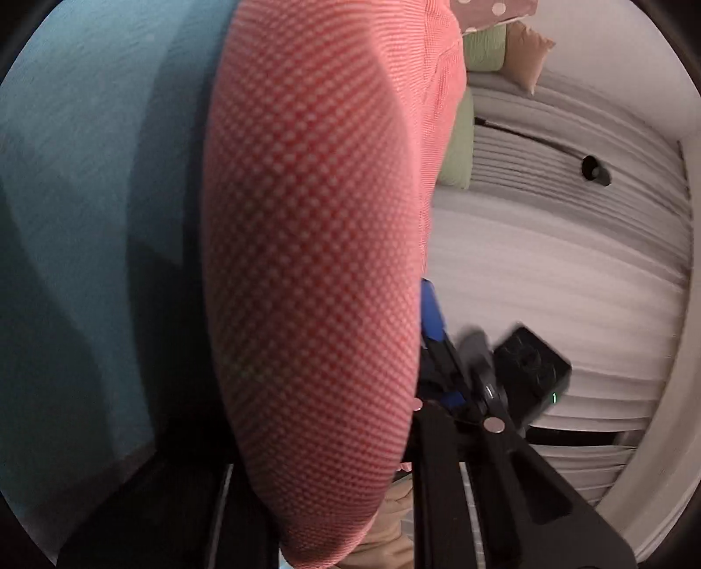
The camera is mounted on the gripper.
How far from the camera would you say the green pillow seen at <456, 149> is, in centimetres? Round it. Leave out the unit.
86
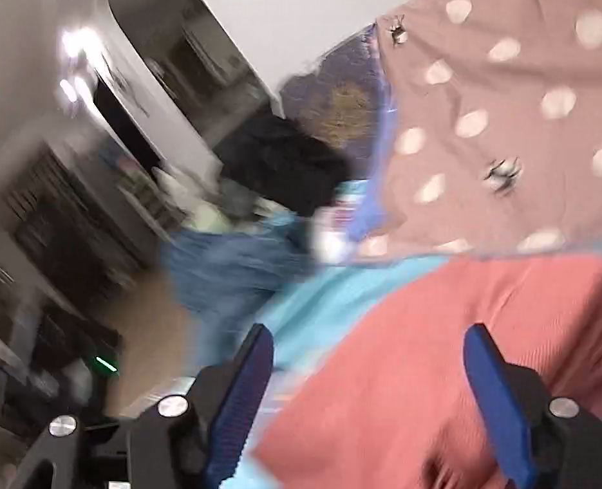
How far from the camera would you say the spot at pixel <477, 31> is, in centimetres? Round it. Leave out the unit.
68
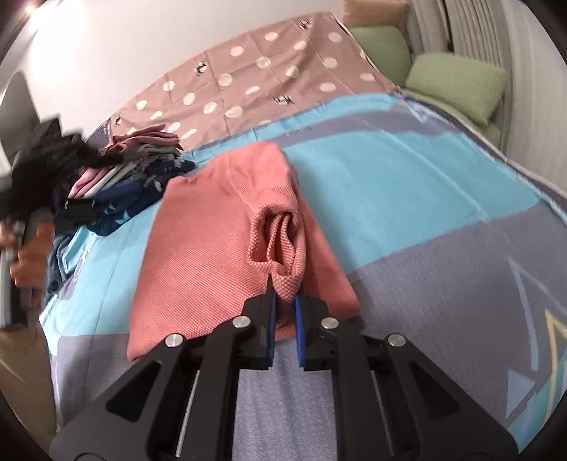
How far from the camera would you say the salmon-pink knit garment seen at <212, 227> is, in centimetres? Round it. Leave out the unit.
19
